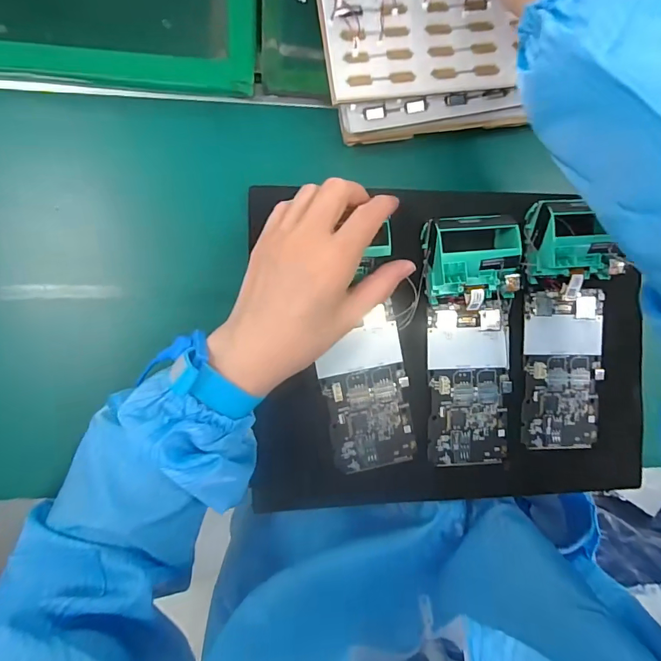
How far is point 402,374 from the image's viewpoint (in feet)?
1.111

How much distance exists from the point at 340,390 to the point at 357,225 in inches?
5.11

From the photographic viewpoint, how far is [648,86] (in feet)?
0.596

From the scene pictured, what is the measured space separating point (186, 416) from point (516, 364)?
0.254m

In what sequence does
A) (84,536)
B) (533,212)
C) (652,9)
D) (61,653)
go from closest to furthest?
(652,9) → (61,653) → (84,536) → (533,212)

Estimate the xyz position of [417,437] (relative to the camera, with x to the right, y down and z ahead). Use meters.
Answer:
(0.070, 0.085, 0.344)

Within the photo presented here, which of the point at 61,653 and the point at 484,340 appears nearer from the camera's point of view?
the point at 61,653

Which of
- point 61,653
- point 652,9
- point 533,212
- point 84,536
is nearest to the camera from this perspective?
point 652,9

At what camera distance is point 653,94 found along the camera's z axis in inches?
7.13

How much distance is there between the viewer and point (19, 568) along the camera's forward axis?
289mm

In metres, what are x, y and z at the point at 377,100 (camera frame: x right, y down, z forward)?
(0.034, -0.163, 0.301)

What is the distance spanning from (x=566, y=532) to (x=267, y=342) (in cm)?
33.2

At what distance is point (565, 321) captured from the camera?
1.142 feet

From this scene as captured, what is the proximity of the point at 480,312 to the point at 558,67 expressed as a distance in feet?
0.589

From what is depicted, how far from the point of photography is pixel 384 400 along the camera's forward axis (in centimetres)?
33.9

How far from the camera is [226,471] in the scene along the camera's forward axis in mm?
275

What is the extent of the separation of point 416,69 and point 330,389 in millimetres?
239

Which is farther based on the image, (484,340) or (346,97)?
(484,340)

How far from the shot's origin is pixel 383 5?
288 mm

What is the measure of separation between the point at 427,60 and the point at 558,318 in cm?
22.2

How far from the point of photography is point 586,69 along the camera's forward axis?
19.3cm

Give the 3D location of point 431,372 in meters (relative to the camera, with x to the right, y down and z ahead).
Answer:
(0.081, 0.033, 0.342)

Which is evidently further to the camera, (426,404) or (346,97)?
(426,404)
